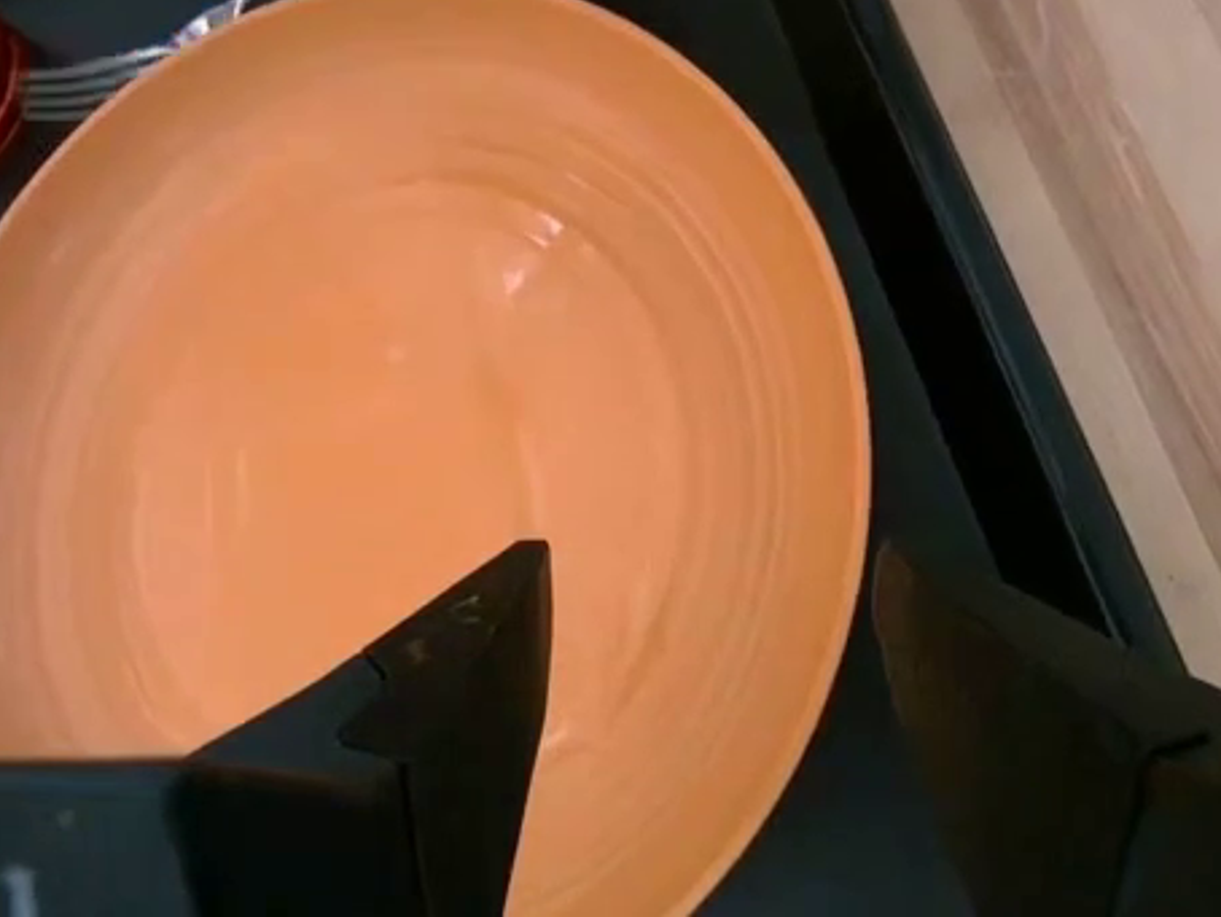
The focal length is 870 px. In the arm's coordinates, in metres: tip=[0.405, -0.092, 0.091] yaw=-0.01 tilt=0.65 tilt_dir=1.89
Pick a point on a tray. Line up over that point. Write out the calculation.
Tray: at (929, 461)
Where the gripper would land: (770, 623)
Error right in the picture: about 0.034 m
Error up in the picture: about 0.035 m
Picture right, in the arm's axes = (cos(yaw), sin(yaw)) = (cos(-0.01), sin(-0.01)) = (1.000, -0.010)
Picture up, in the arm's axes = (-sin(yaw), cos(yaw)) = (0.010, 1.000)
Move = error right * picture right + error up * picture up = 0.034 * (1.000, -0.010) + 0.035 * (0.010, 1.000) = (0.034, 0.035) m
Target = tip + move = (0.405, -0.092) + (0.034, 0.035) = (0.439, -0.057) m
Length of the move = sqrt(0.034^2 + 0.035^2) = 0.049 m
Lined up before moving (within 0.02 m)? 0.049 >= 0.02, so no
